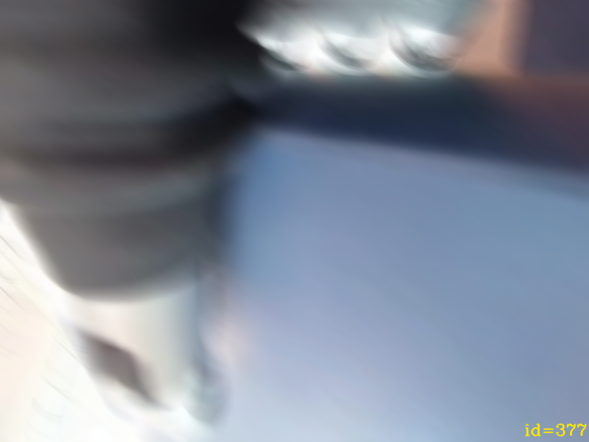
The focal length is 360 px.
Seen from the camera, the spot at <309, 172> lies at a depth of 0.063 metres.
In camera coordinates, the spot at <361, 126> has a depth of 0.063 metres.
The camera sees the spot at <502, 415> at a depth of 0.066 metres.
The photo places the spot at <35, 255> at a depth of 0.061 metres.
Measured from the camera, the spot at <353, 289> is 0.070 metres away.
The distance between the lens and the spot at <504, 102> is 0.068 metres.
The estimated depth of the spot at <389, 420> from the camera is 0.081 metres.
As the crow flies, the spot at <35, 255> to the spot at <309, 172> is 0.051 metres.
